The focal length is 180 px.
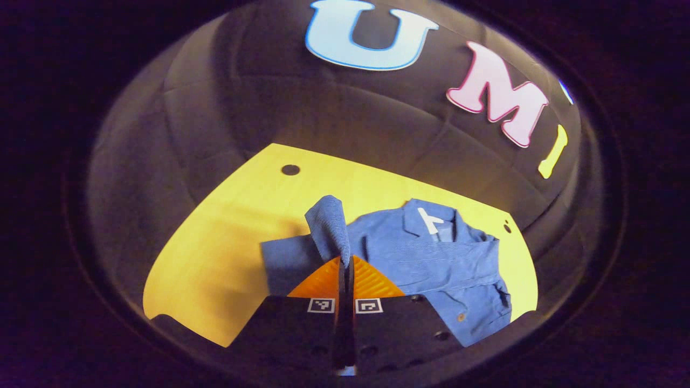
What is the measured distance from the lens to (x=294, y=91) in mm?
375

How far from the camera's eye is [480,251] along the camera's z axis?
33.7cm

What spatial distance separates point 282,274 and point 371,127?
45.0 cm

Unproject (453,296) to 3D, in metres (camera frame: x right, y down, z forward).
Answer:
(0.221, 0.227, 0.243)

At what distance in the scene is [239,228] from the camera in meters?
0.293

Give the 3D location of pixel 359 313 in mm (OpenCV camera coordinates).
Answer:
(7, 63, 65)

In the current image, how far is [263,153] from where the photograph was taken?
51.9 cm

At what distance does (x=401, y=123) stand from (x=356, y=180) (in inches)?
8.95

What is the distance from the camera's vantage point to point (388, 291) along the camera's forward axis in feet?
0.294

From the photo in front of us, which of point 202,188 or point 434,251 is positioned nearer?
point 434,251

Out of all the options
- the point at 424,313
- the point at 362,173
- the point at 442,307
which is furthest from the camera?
the point at 362,173

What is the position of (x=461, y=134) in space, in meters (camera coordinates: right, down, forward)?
(0.336, -0.206, 0.378)

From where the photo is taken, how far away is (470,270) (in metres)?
0.298

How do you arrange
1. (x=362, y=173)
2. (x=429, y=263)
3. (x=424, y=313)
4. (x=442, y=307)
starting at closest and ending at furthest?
(x=424, y=313), (x=442, y=307), (x=429, y=263), (x=362, y=173)

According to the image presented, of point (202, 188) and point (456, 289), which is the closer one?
point (456, 289)

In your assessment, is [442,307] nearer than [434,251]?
Yes

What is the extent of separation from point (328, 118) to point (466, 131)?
398 millimetres

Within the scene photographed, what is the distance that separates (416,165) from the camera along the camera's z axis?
51.8 cm

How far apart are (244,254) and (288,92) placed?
0.465 m

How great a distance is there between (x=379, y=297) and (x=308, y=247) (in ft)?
0.747

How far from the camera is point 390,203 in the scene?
45.3 cm

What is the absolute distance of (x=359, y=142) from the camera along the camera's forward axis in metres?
0.496

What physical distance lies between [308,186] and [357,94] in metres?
0.302
